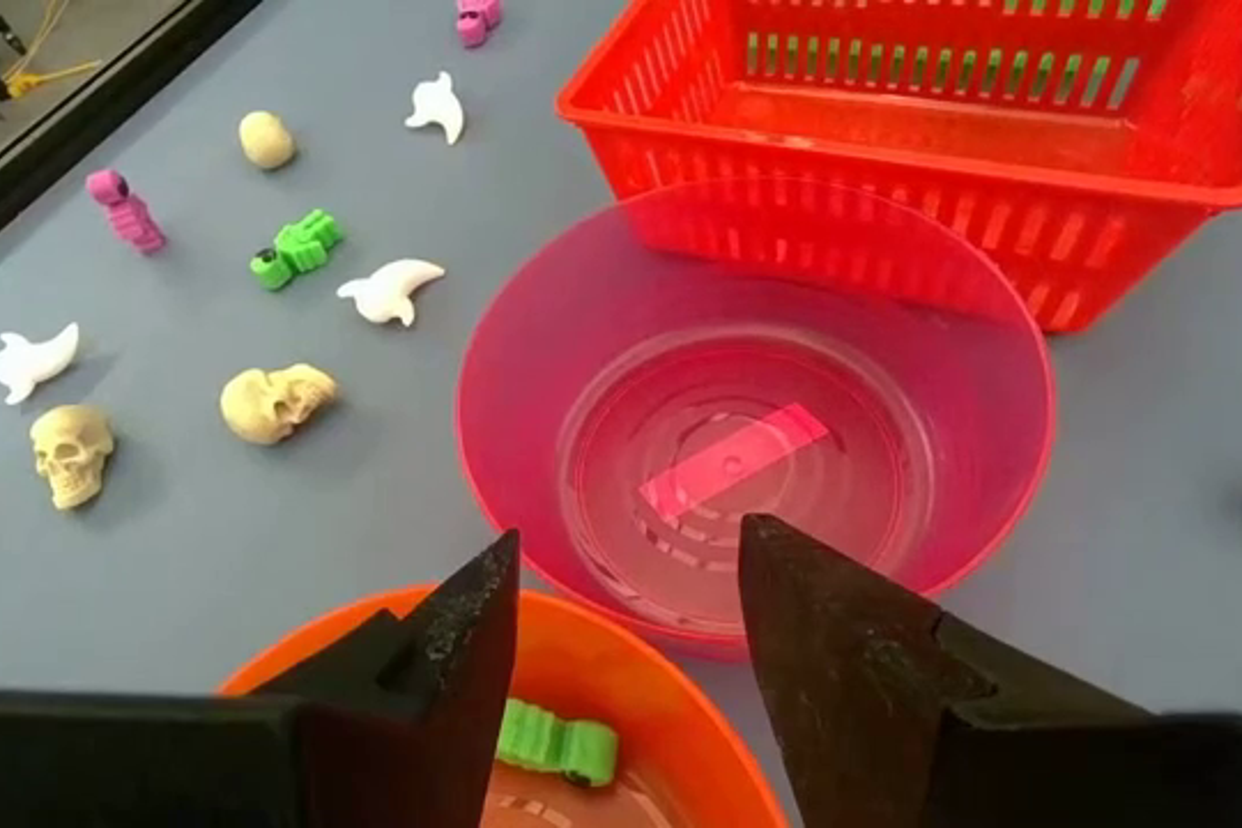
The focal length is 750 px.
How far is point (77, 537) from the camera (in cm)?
22.9
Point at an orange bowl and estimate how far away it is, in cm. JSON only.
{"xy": [652, 700], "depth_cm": 13.5}
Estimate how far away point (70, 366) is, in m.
0.275
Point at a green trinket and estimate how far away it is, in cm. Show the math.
Location: (557, 741)
Edge pixels: (552, 771), (566, 718)
Size in pixels = √((566 - 552)² + (771 - 718)²) = 55 px
Physical size ≈ 1.1 cm
Depth = focal length · physical size / size in pixels = 750 · 1.1 / 55 = 15.0 cm
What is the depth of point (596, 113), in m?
0.196
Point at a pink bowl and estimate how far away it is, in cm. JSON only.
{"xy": [767, 415], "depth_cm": 19.7}
